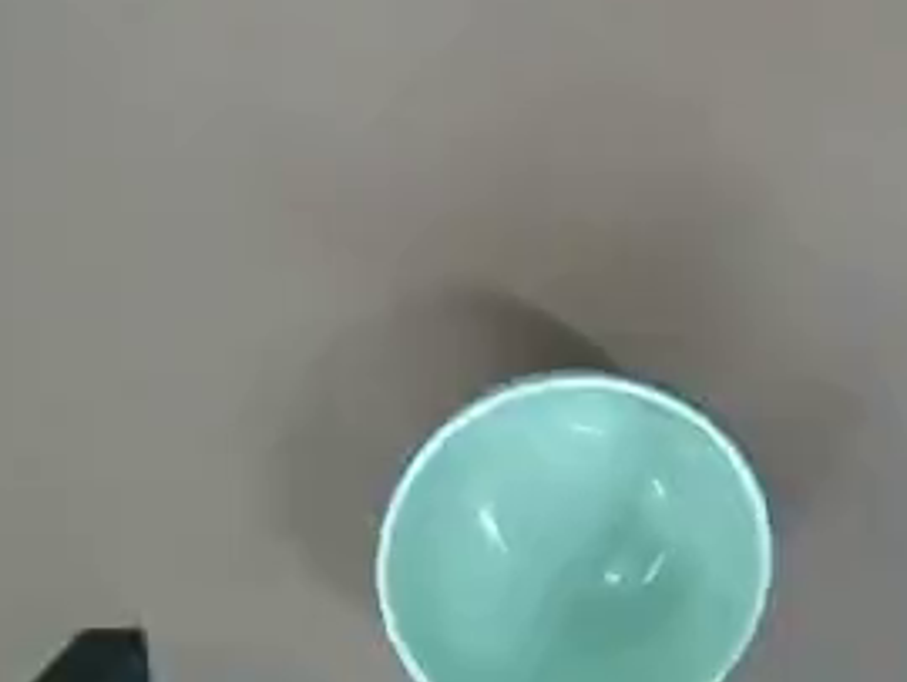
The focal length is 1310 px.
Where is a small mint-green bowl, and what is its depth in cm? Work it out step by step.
Location: (579, 562)
Opposite edges: (377, 559), (770, 559)
Size in pixels = 770 - 377 = 393 px
Real size ~ 12.2 cm
Depth = focal length * real size / size in pixels = 1310 * 12.2 / 393 = 40.7 cm
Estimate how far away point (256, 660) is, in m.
0.445
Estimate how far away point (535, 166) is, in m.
0.429
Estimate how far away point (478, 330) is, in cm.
43.6
